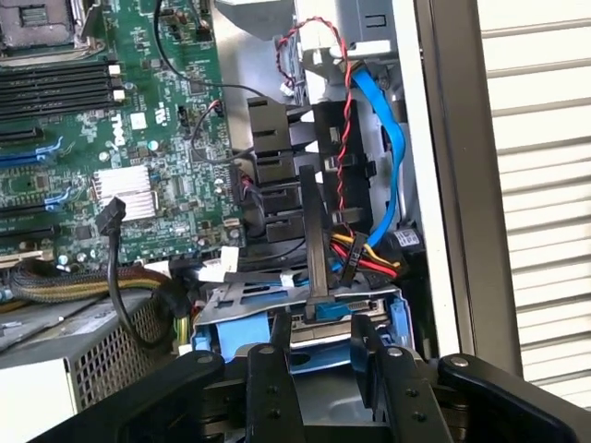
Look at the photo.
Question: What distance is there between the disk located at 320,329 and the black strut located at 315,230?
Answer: Somewhere around 7.1 centimeters.

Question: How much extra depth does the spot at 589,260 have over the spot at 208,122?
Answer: Close to 6.2 centimeters.

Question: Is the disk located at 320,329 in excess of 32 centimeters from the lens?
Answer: No.

